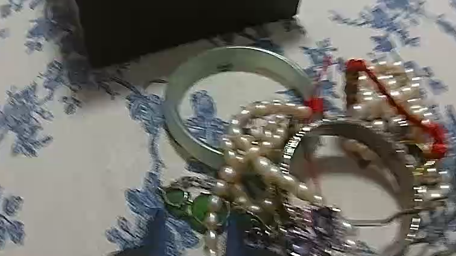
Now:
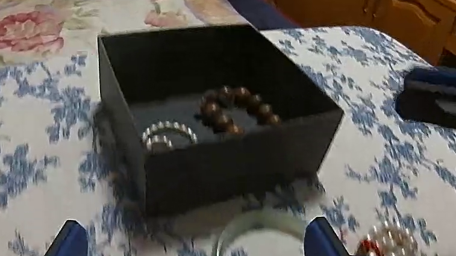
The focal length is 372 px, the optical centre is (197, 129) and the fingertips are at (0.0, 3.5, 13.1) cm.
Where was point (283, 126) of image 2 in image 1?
out of view
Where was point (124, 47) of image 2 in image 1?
out of view
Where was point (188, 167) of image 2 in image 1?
out of view
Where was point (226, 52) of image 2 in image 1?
out of view
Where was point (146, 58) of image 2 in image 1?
out of view
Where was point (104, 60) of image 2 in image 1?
out of view
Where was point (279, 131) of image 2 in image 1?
out of view
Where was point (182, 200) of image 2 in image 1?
[134, 42]
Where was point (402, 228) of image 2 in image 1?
[404, 74]
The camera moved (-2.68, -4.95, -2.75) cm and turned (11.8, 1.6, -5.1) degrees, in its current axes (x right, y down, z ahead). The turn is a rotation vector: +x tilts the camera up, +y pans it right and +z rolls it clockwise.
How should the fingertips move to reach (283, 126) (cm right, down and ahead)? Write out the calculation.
Match in image 1: out of view, so can't triangulate
Estimated depth: about 20.1 cm
Right of the camera = (x - centre x) * depth / focal length = (283 - 197) * 20.1 / 372 = 4.6 cm
Down from the camera = (y - centre y) * depth / focal length = (126 - 129) * 20.1 / 372 = -0.2 cm
From the fingertips = (right, down, depth) - fingertips = (4.6, -0.2, 20.1) - (0.0, 3.5, 13.1) = (4.6, -3.7, 7.0) cm
Between the fingers? no
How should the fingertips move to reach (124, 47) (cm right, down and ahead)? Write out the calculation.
Match in image 1: out of view, so can't triangulate
Estimated depth: about 26.8 cm
Right of the camera: about -5.4 cm
Down from the camera: about -6.1 cm
From the fingertips = (right, down, depth) - fingertips = (-5.4, -6.1, 26.8) - (0.0, 3.5, 13.1) = (-5.4, -9.6, 13.7) cm
Between the fingers? no
